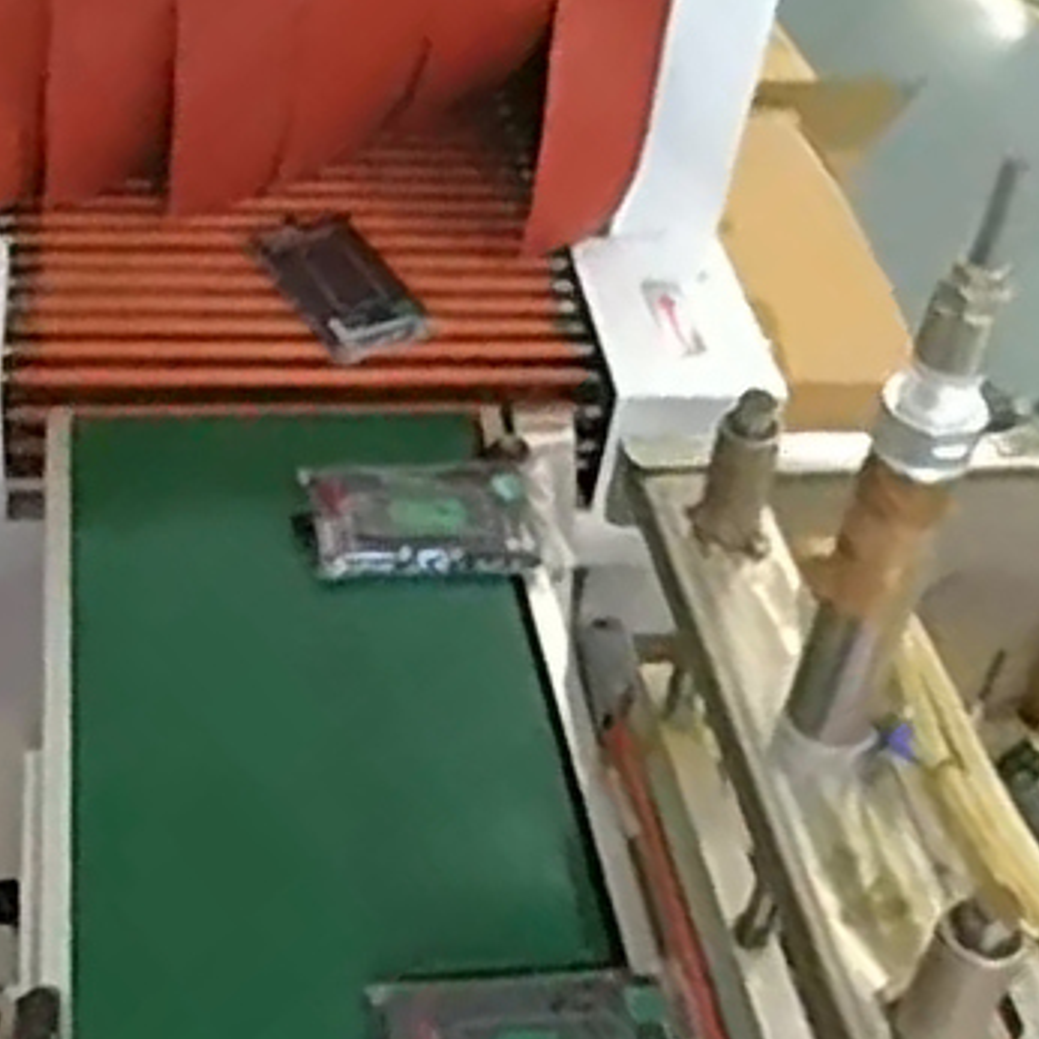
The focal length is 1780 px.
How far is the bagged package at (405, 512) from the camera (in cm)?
110.5
